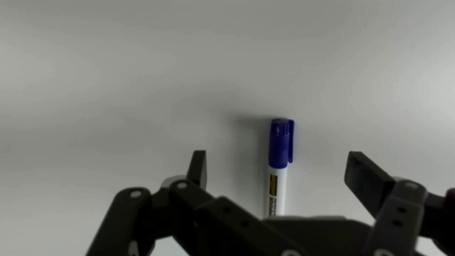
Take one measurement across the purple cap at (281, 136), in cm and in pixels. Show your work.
Physical size ≈ 4.0 cm
Opposite edges: (280, 168), (282, 119)
Size in the image = √((282 − 280)² + (168 − 119)²) = 49 px
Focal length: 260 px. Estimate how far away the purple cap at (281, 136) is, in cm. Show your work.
Distance from the camera = focal length × physical size / size in the image = 260 × 4.0 / 49 = 21.2 cm
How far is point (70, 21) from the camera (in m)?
0.189
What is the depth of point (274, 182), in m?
0.216
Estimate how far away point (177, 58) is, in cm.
19.4
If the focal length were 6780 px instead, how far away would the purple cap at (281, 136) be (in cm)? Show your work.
Distance from the camera = focal length × physical size / size in the image = 6780 × 4.0 / 49 = 553.5 cm
